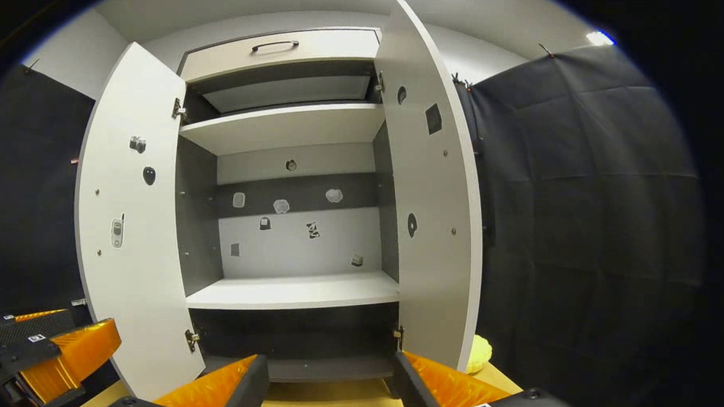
Input: the white shoe cabinet at (293, 129) further than 100 centimetres from cam
Return JSON.
Output: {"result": false}
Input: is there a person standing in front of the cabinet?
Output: no, there's nobody in front of the cabinet.
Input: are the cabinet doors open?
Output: yes, both cabinet doors are open.
Input: What's the depth to the surface at (307, 290) (cm)? Return JSON.
Output: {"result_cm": 52.2}
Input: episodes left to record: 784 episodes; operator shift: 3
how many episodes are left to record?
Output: there are 784 episodes left to record.
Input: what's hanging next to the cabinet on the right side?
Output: a black curtain or sheet is hanging to the right of the cabinet.
